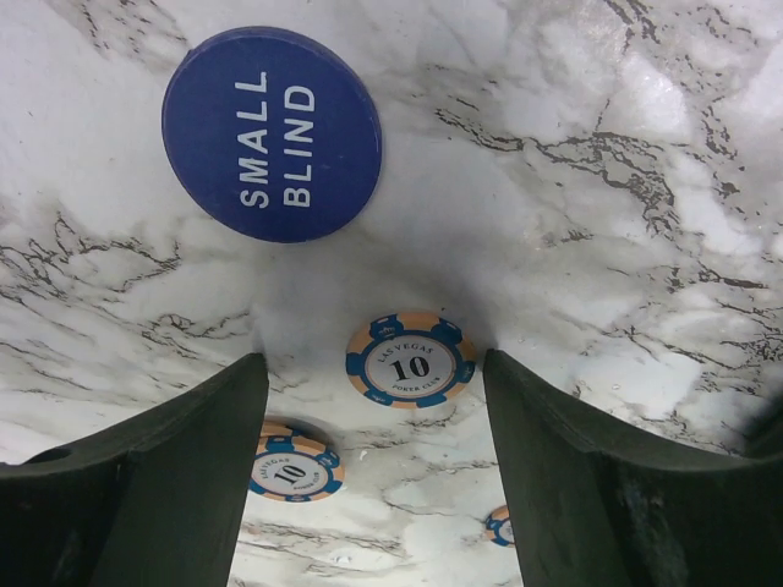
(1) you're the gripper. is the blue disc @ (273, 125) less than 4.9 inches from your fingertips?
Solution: Yes.
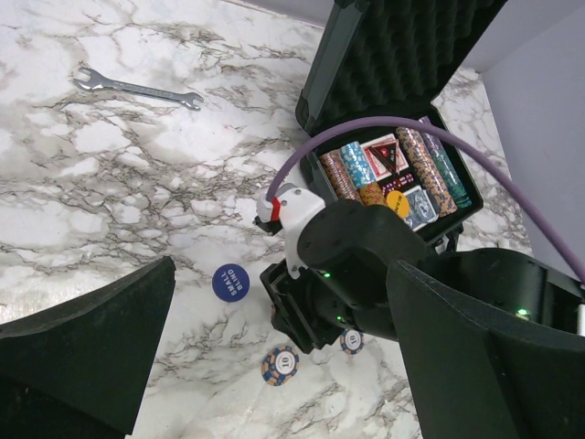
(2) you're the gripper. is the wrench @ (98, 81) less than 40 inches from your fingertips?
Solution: Yes.
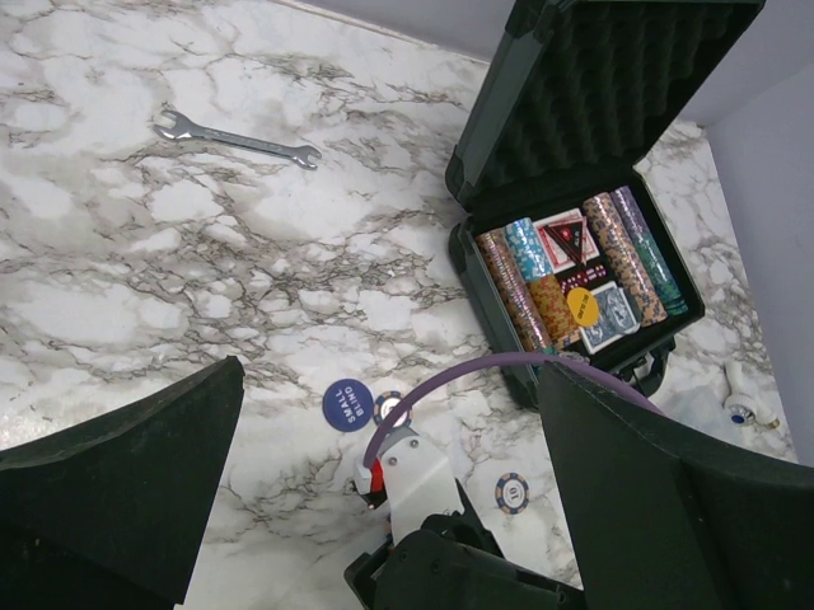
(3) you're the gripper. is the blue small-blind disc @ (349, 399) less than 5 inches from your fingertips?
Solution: No.
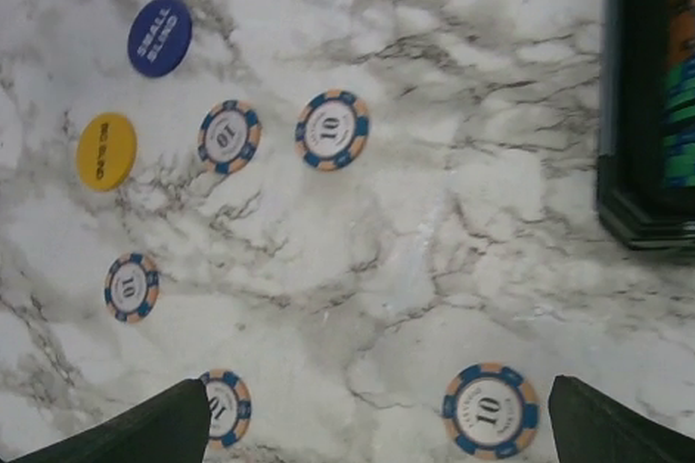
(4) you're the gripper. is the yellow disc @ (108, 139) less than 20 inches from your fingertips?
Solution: Yes.
